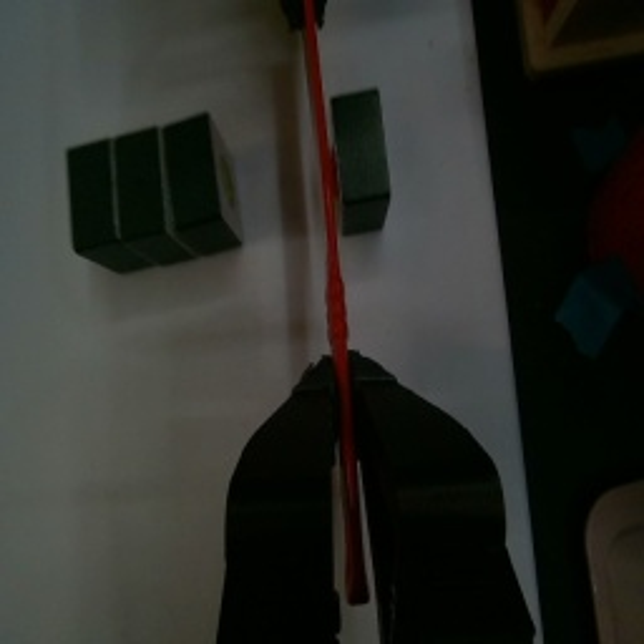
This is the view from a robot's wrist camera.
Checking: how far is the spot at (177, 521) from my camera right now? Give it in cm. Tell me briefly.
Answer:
The depth is 18.6 cm.
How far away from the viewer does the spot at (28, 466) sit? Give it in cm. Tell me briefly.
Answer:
Around 19.2 cm.
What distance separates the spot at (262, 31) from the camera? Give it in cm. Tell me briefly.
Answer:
That's 20.5 cm.
